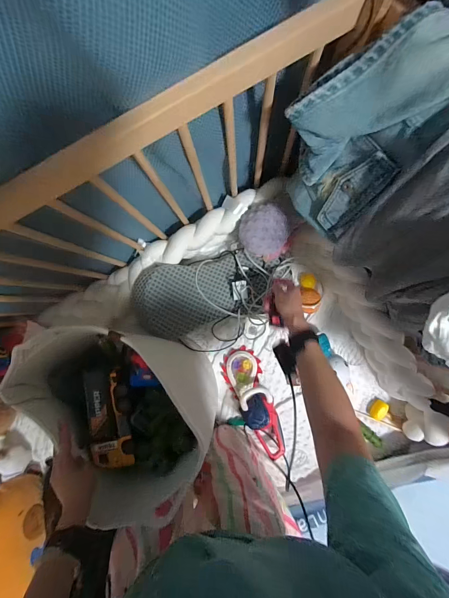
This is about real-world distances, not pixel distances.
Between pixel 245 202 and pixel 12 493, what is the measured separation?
909mm

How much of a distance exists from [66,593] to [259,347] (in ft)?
1.910

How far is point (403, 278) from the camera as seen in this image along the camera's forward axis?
1.413 ft

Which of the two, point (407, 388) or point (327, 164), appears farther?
point (407, 388)

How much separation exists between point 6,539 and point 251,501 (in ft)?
1.901

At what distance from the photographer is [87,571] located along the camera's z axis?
551mm

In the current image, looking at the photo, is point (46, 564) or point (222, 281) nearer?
point (46, 564)

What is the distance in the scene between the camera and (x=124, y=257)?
76.1 cm

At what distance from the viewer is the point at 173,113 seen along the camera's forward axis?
1.192 ft

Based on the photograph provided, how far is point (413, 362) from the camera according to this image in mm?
657

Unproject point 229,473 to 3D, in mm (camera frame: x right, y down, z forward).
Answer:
(12, 373, 618)

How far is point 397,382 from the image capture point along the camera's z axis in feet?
2.267

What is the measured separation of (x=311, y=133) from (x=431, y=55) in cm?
13.9

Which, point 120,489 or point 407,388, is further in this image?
point 407,388

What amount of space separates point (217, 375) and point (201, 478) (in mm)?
254

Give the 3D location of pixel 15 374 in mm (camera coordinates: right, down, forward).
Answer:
(-379, 137, 523)

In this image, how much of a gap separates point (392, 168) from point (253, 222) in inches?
12.11

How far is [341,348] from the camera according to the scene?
2.551 feet

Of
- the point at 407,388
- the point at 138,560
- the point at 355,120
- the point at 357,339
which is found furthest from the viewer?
the point at 357,339

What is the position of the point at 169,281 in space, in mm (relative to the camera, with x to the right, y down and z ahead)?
(-133, -43, 705)

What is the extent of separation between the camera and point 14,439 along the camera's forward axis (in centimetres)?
78.6

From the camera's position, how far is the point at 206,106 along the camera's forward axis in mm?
377

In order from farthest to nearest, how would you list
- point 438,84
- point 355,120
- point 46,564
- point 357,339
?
point 357,339
point 46,564
point 355,120
point 438,84
